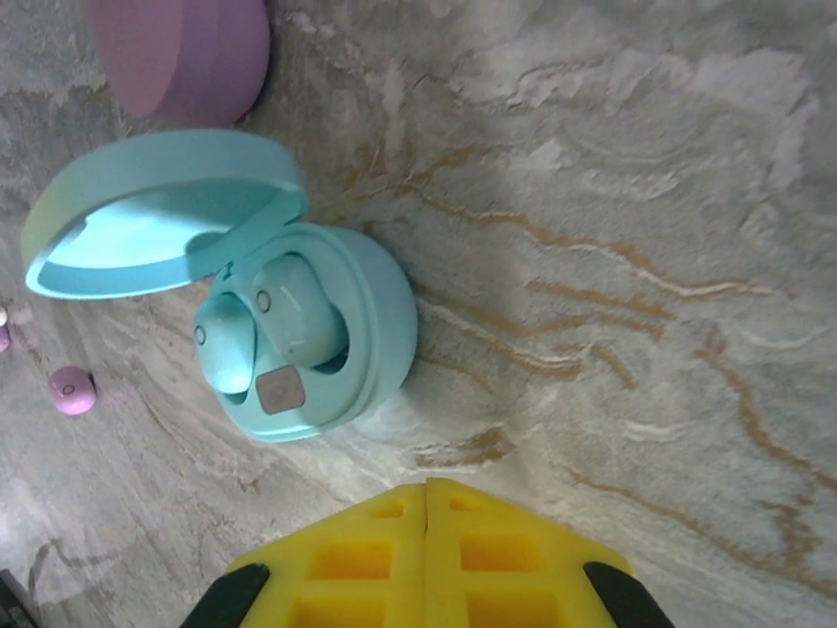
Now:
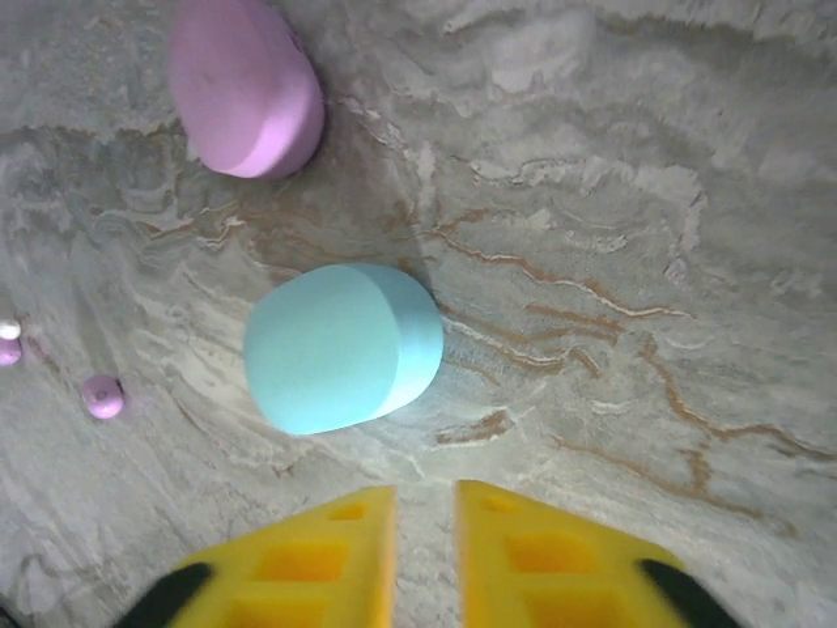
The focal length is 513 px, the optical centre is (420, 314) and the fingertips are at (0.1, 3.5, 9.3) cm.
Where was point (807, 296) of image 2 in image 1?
out of view
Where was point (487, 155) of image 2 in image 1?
[471, 68]
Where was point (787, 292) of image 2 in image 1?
out of view
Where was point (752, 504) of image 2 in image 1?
out of view
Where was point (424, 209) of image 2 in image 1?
[392, 154]
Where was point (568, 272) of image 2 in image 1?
[588, 232]
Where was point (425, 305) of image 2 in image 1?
[395, 281]
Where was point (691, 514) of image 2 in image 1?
[779, 601]
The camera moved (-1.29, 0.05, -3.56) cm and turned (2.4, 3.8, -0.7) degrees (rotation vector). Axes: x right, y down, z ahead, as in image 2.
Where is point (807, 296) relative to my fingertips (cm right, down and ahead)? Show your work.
In image 1: out of view, so can't triangulate
Estimated depth ≈ 9.1 cm
Right of the camera = (x - centre x) × depth / focal length = (807 - 420) × 9.1 / 513 = 6.9 cm
Down from the camera = (y - centre y) × depth / focal length = (296 - 314) × 9.1 / 513 = -0.3 cm
Offset = (right, down, depth) - fingertips = (6.9, -0.3, 9.1) - (0.1, 3.5, 9.3) = (6.8, -3.8, -0.2) cm
Between the fingers? no
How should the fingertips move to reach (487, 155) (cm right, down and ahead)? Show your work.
In image 1: (471, 68)
Lens distortion: small
Without the rotation = (471, 68) rotated by (-2.4, -3.8, 0.7) degrees = (439, 95)
Disparity in y = 95 - 155 = -60 px
Pixels from centre = 95 - 314 = -219 px
Depth = (focal length × move down - pixels from centre × move ahead) / disparity = (513 × 0.05 - (-219) × (-3.56)) / (-60) = (25.65 - 779.64) / (-60) = -753.99 / (-60) = 12.6 cm
Right of the camera = (x - centre x) × depth / focal length = (487 - 420) × 12.6 / 513 = 1.6 cm
Down from the camera = (y - centre y) × depth / focal length = (155 - 314) × 12.6 / 513 = -3.9 cm
Offset = (right, down, depth) - fingertips = (1.6, -3.9, 12.6) - (0.1, 3.5, 9.3) = (1.5, -7.4, 3.3) cm
Between the fingers? no
